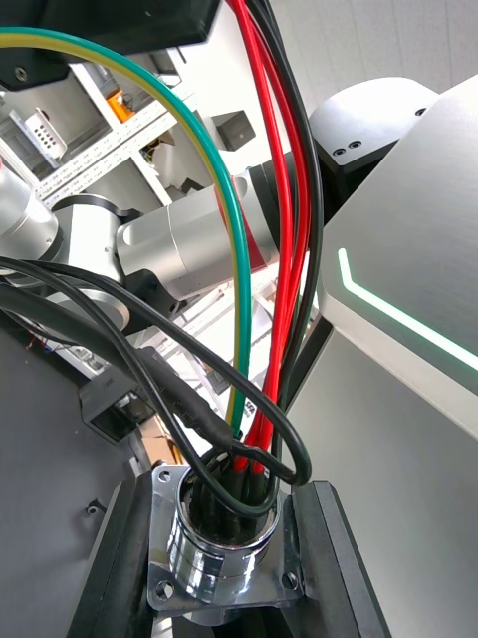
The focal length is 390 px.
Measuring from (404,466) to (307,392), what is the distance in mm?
56

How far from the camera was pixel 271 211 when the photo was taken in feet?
0.994

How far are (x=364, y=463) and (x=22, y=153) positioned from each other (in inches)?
94.62

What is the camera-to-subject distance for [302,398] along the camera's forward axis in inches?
7.25

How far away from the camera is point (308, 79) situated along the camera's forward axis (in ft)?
8.906

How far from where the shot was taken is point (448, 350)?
126 mm

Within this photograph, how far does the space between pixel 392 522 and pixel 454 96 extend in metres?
0.180

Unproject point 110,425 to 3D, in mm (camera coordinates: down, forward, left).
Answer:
(743, 2690, 867)

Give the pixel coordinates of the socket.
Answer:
(210, 547)

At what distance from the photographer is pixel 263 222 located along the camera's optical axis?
308 millimetres

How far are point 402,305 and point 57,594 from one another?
190.8 centimetres

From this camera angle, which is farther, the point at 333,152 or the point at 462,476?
the point at 333,152

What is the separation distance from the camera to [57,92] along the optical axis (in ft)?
7.095

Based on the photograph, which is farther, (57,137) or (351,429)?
(57,137)

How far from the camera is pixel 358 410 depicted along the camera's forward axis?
0.523ft

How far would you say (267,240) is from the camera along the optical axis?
1.032 feet

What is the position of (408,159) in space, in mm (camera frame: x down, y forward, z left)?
(-71, 176, -78)

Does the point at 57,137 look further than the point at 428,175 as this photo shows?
Yes
